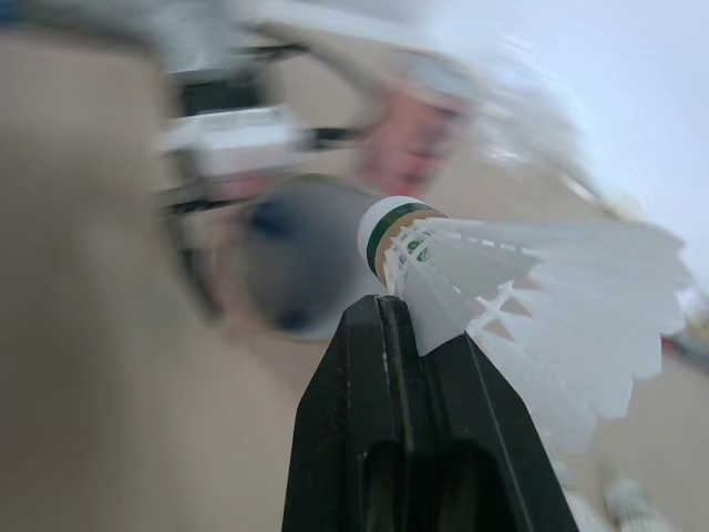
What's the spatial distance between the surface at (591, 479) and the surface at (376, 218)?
about 11.9 inches
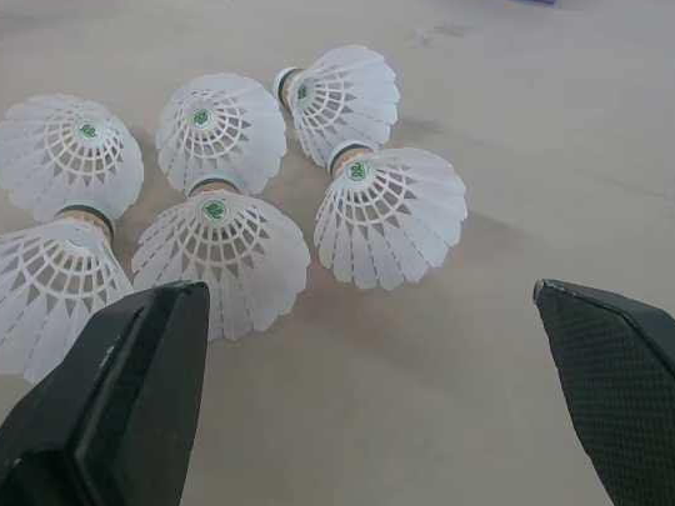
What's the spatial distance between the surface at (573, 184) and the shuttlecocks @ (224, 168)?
about 7.0 inches
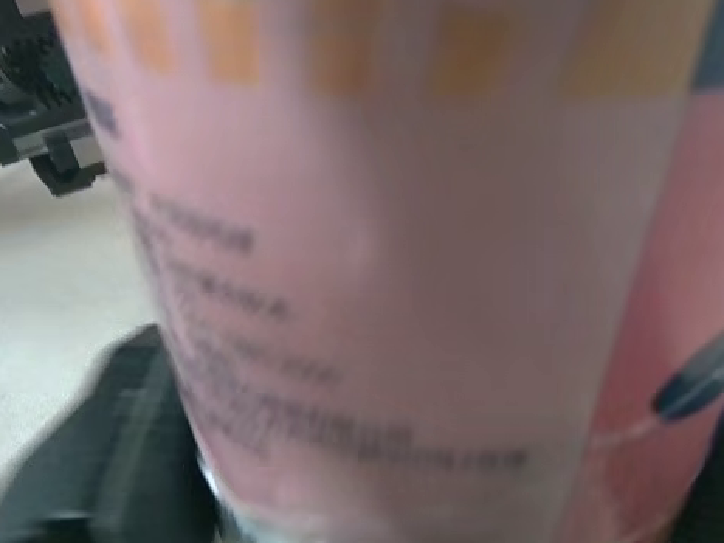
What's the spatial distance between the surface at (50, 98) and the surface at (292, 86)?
about 4.3 inches
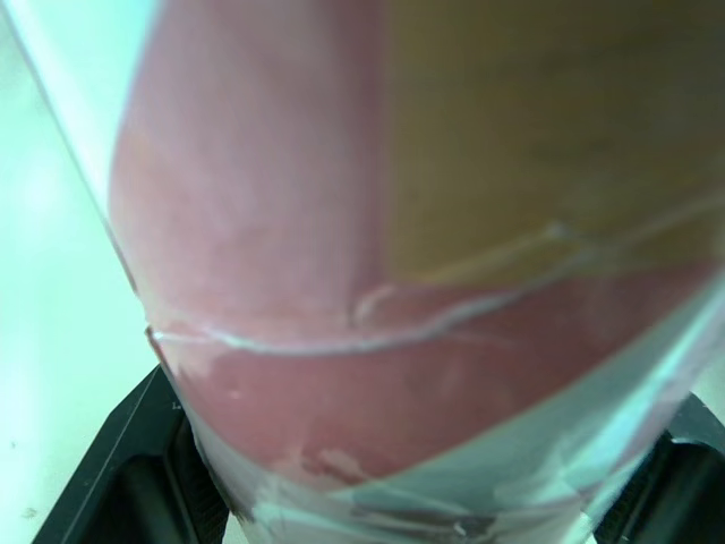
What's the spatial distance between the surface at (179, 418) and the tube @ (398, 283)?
about 1.5 inches
